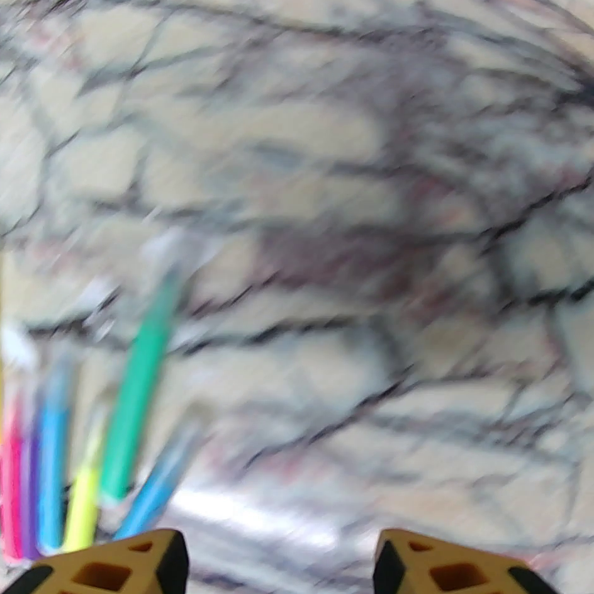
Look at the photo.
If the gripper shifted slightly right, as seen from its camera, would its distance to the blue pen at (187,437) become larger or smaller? larger
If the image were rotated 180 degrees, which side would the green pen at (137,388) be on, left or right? right
